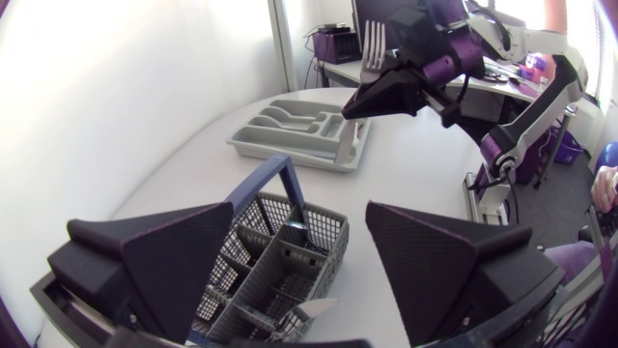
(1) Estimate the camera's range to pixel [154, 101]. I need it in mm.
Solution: 601
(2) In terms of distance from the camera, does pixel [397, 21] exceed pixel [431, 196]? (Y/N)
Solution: N
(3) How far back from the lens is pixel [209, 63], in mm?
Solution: 793
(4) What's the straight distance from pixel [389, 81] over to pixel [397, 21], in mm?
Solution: 68
